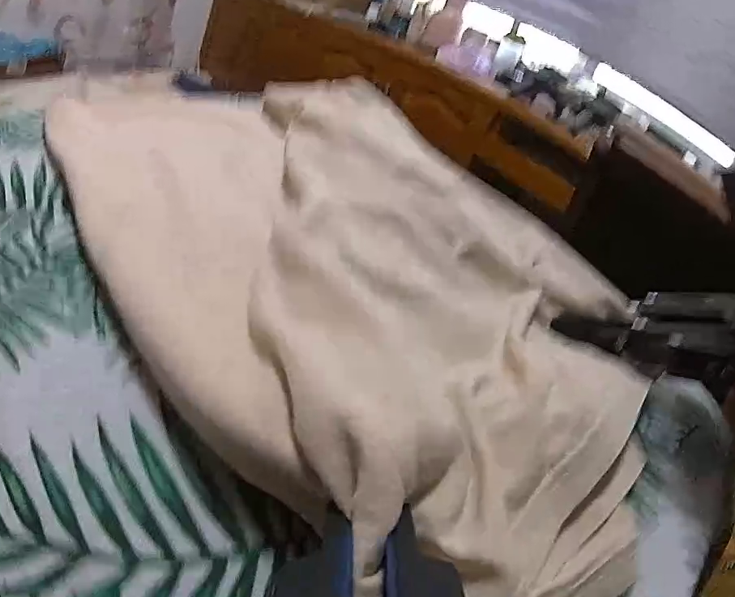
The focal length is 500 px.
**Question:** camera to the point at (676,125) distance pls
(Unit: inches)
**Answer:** 52.0 inches.

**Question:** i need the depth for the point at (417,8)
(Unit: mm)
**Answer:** 1641 millimetres.

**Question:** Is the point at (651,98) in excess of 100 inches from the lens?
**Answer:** No.

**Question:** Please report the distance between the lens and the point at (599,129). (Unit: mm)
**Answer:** 1229 millimetres.

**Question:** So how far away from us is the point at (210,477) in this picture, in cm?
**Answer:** 14.5 centimetres.

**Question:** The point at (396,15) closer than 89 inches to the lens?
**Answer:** Yes.

